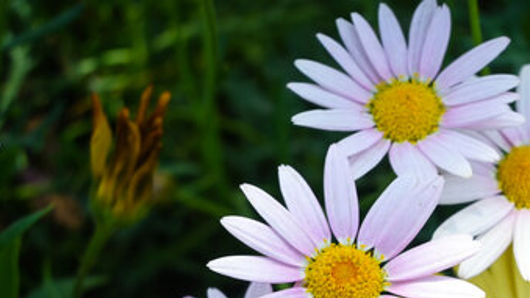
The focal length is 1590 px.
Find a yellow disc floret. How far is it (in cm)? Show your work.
Location: (344, 280)
Endpoints: (305, 275), (386, 284)
Apparent span = √((386 − 305)² + (284 − 275)²) = 81 px
Actual span ≈ 1.6 cm
Distance = focal length × actual span / apparent span = 1590 × 1.6 / 81 = 31.4 cm
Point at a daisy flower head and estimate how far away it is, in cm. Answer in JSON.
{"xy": [349, 270], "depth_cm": 31.4}
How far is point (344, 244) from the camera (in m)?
0.32
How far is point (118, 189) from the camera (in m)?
0.36
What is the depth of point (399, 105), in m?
0.33
